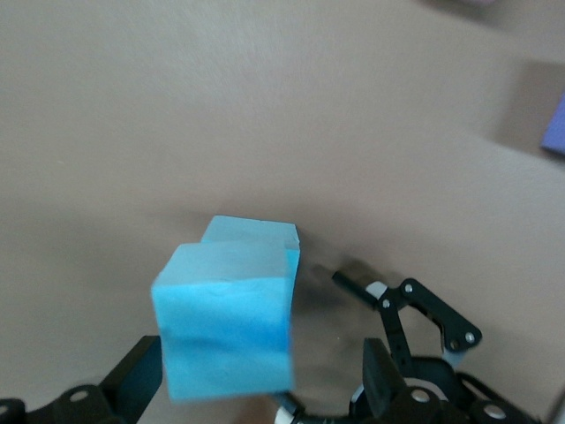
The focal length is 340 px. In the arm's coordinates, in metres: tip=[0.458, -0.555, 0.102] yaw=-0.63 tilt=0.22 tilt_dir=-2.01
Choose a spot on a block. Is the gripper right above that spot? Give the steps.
Block: at (222, 302)
Going straight down, the gripper lands at: (263, 345)
Offset right in the image ≈ -0.017 m
Offset up in the image ≈ 0.026 m
Image right, in the arm's axes = (cos(yaw), sin(yaw)) = (cos(-0.63), sin(-0.63)) = (0.808, -0.589)
Image up, in the arm's axes = (-sin(yaw), cos(yaw)) = (0.589, 0.808)
Move = offset right · image right + offset up · image up = -0.017 · (0.808, -0.589) + 0.026 · (0.589, 0.808) = (0.002, 0.031) m
New position = tip + move = (0.458, -0.555) + (0.002, 0.031) = (0.460, -0.524) m
Length of the move = √(0.002² + 0.031²) = 0.031 m
Lined up (within 0.02 m)? 0.031 ≥ 0.02, so no
